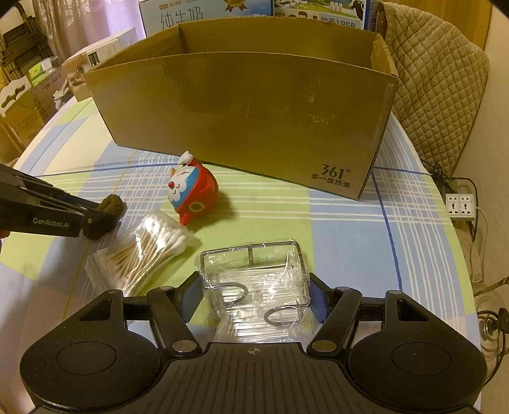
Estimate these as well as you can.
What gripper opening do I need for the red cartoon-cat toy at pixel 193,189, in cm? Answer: Close to 4.2 cm.
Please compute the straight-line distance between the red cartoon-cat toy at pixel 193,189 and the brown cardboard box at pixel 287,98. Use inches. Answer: I get 3.9 in.
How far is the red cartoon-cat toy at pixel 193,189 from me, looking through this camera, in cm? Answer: 18.4 cm, roughly.
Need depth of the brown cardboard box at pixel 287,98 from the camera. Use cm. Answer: About 15.8 cm.
